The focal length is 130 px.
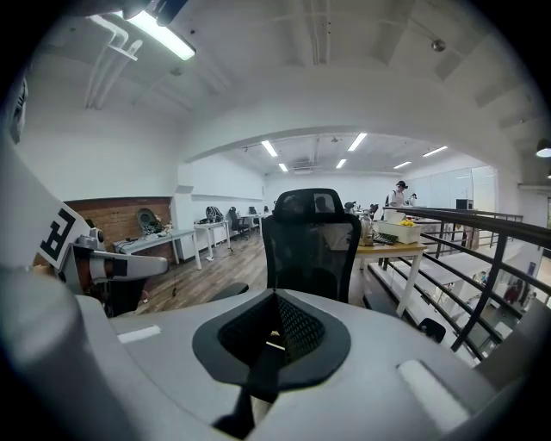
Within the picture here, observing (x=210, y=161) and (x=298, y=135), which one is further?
(x=210, y=161)

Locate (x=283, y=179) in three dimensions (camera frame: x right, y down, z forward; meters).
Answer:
(0.386, -2.094, 5.949)

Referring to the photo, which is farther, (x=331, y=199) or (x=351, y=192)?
(x=351, y=192)

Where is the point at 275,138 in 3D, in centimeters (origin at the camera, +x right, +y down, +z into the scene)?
(0.7, -136.5, 185.5)

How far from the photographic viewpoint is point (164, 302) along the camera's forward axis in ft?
4.020

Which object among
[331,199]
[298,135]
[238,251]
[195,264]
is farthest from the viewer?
[238,251]

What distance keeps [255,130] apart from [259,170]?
443.4 centimetres

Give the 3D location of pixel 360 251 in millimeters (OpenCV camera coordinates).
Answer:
(588, 194, 802)

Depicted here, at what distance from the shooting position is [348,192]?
5326 mm

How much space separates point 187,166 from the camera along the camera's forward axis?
7.606ft

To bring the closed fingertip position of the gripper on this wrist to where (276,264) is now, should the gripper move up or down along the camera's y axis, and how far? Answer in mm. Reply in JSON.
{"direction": "down", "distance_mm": 175}

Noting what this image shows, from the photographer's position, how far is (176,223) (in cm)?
232.4

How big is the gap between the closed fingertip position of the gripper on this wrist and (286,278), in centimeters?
63.3

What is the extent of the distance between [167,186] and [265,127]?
2.148 metres

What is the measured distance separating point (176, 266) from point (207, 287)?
1.202 meters

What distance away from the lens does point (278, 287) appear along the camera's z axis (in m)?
0.691

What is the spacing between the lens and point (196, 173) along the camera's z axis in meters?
2.807

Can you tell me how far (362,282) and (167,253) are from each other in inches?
139.68

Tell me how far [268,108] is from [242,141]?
669 mm

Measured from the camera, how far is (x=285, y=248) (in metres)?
0.699

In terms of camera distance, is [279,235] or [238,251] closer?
[279,235]

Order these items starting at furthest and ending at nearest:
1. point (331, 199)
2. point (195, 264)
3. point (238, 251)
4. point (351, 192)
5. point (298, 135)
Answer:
point (351, 192) → point (238, 251) → point (195, 264) → point (298, 135) → point (331, 199)

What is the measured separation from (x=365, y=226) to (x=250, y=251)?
2.800m

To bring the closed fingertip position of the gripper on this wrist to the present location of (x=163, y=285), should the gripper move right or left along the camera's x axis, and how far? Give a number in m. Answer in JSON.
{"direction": "left", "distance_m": 1.781}

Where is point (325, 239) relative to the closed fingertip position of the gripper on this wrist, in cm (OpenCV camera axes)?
(26.4, 2.4, 53.2)

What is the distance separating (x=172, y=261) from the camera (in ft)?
7.626

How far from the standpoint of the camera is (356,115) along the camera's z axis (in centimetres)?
136.2
